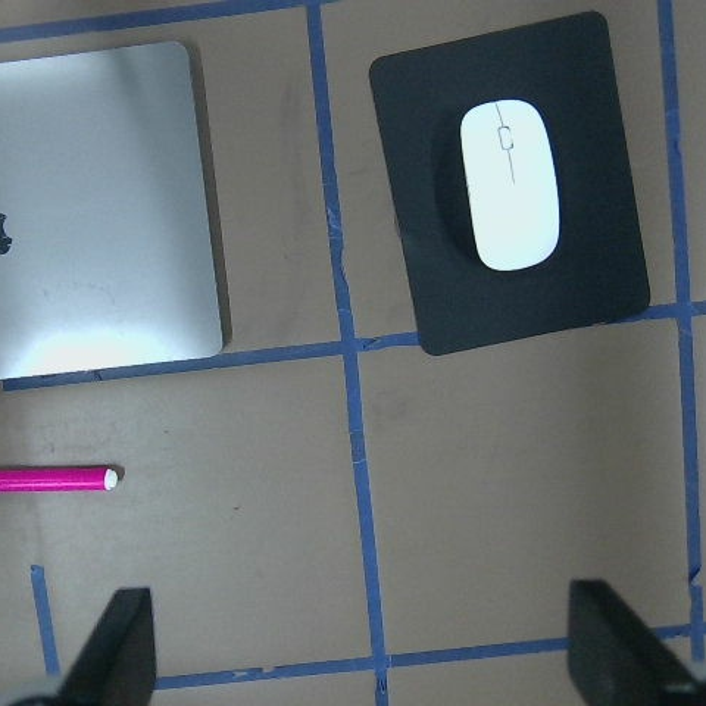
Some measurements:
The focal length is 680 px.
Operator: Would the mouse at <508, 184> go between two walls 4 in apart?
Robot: Yes
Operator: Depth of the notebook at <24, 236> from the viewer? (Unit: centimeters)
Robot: 48.0 cm
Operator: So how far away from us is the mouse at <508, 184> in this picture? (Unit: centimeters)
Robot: 45.4 cm
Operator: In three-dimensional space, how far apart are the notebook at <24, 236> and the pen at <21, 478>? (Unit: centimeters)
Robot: 17.3 cm
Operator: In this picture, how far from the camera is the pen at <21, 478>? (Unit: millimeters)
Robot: 491 mm
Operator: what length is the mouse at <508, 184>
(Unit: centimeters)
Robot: 11.3 cm
